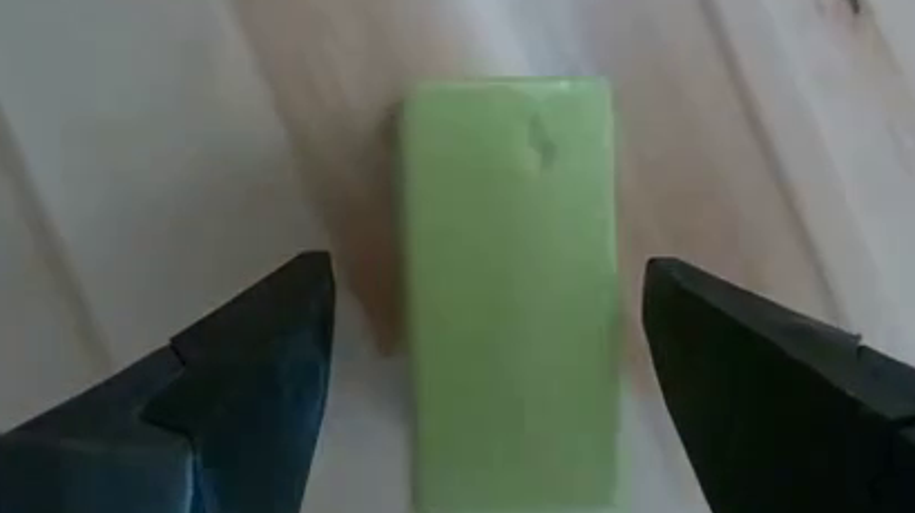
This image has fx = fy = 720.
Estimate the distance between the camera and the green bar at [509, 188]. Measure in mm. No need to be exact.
~98 mm
